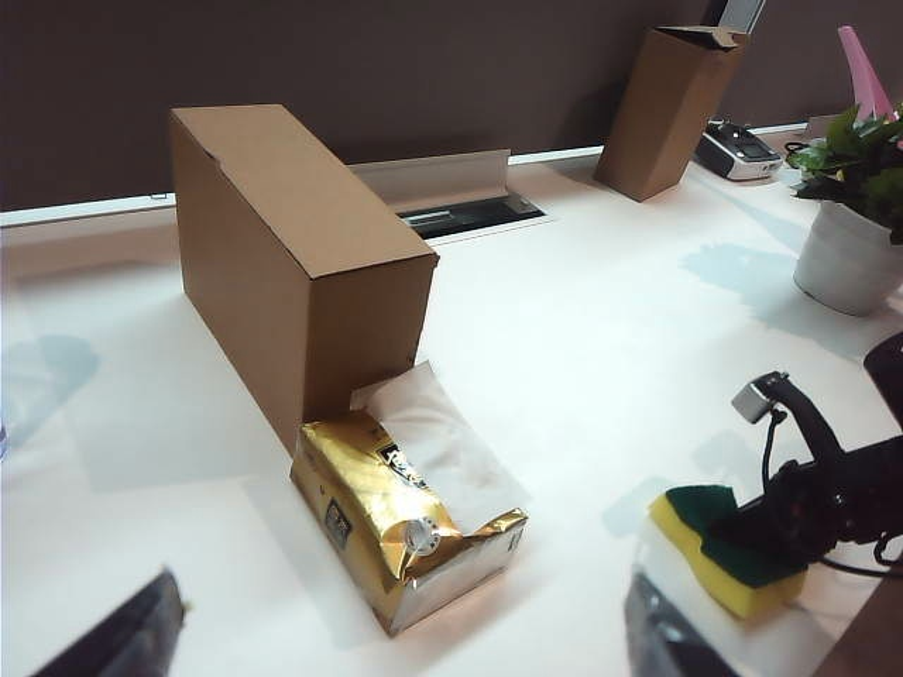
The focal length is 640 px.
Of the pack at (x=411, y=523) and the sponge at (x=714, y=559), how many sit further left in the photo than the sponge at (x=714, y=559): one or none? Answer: One
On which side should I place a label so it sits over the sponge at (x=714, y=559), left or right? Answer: Right
